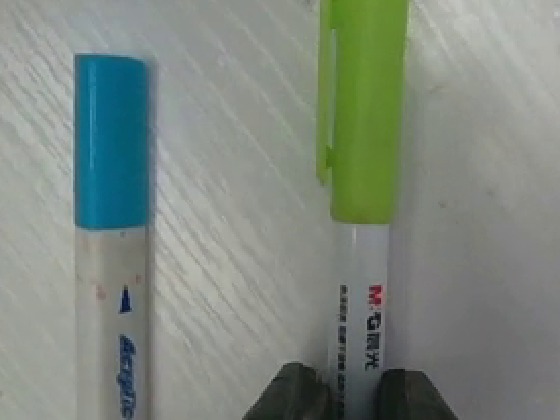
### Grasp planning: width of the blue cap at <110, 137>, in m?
Around 0.012 meters across.

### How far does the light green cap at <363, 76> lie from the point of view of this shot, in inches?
It's 5.1 inches away.

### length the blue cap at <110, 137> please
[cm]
Around 3.0 centimeters long.

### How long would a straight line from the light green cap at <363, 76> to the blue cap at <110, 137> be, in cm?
Straight line: 4.6 centimeters.

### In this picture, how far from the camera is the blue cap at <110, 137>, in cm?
The camera is 13.9 centimeters from the blue cap at <110, 137>.

